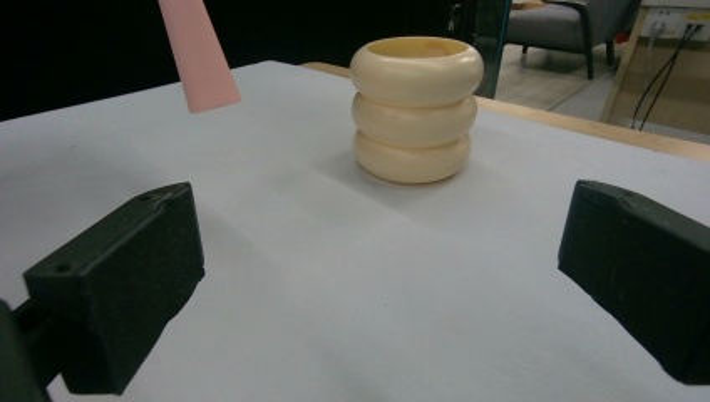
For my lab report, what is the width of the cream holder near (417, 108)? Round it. Roughly 10 cm
